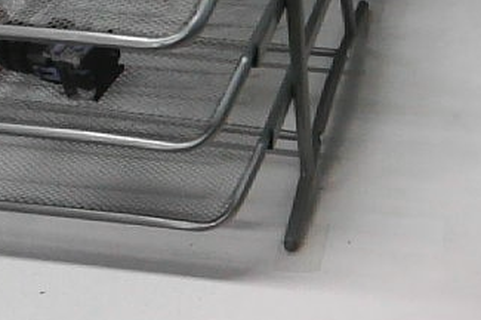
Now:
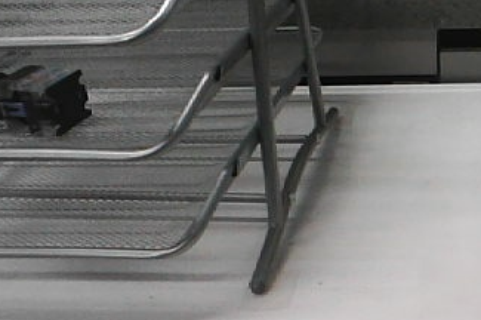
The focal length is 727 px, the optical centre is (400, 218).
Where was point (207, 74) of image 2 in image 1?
[245, 58]
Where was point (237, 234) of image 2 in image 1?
[270, 172]
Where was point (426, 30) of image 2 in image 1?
out of view
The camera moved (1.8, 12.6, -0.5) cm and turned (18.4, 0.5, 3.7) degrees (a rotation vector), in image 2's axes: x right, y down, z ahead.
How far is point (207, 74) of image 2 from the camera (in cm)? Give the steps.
Match in image 1: (245, 58)
Lens distortion: small
With the camera's turn undone = (245, 58) rotated by (-18.4, -0.5, -3.7) degrees = (238, 304)
Shift in y = 304 - 74 = 230 px
Pixels from centre = 304 - 218 = 86 px
Depth = (focal length * move down - pixels from centre * move ahead) / shift = (727 * 12.6 - 86 * (-0.5)) / 230 = (9160.2 - (-43)) / 230 = 9203.2 / 230 = 40.0 cm
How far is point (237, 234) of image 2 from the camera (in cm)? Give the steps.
Match in image 1: (270, 172)
Lens distortion: small
With the camera's turn undone = (270, 172) rotated by (-18.4, -0.5, -3.7) degrees = (264, 419)
Shift in y = 419 - 234 = 185 px
Pixels from centre = 419 - 218 = 201 px
Depth = (focal length * move down - pixels from centre * move ahead) / shift = (727 * 12.6 - 201 * (-0.5)) / 185 = (9160.2 - (-100.5)) / 185 = 9260.7 / 185 = 50.1 cm
